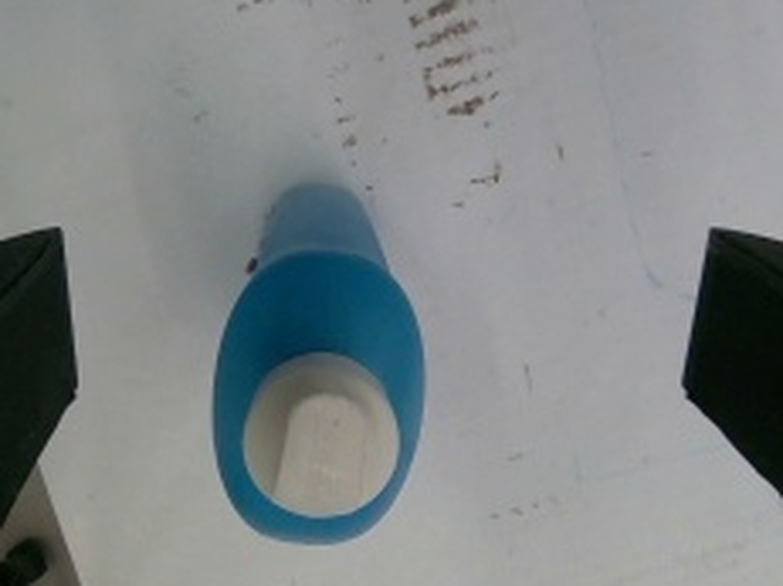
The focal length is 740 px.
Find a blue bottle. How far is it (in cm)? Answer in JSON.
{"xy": [320, 387], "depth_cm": 14.4}
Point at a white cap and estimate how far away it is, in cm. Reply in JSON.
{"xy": [320, 435], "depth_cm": 14.4}
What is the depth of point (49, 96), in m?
0.330
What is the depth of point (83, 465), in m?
0.355
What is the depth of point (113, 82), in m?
0.329
